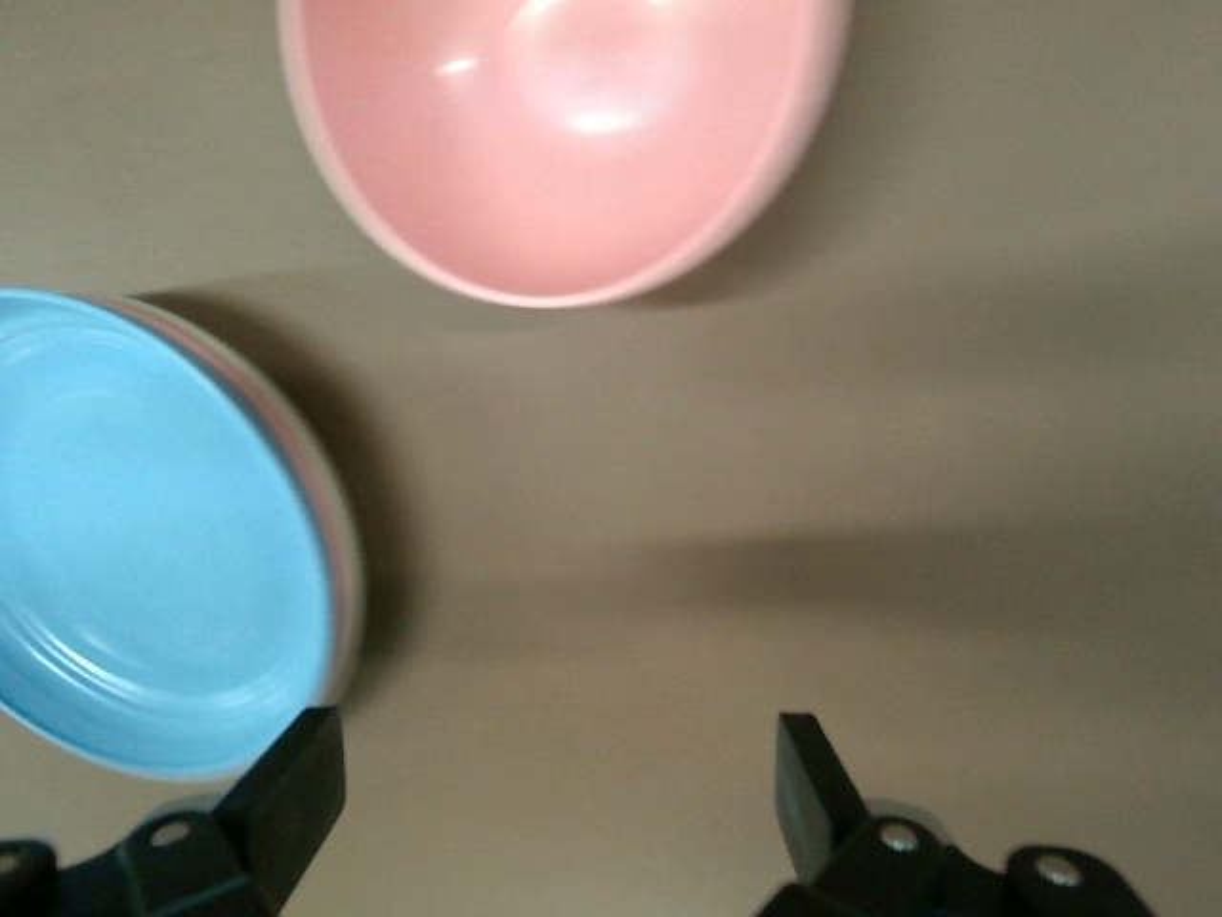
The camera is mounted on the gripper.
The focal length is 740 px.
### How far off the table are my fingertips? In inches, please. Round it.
4

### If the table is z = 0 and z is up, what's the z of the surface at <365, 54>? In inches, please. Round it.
1

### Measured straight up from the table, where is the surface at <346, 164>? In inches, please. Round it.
2

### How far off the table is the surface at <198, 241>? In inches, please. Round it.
0

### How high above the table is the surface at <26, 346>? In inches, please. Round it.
1

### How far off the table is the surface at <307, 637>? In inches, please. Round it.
1

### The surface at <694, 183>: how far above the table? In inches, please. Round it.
1

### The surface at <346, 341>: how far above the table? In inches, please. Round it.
0

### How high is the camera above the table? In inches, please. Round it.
10

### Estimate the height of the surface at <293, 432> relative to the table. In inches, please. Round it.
1

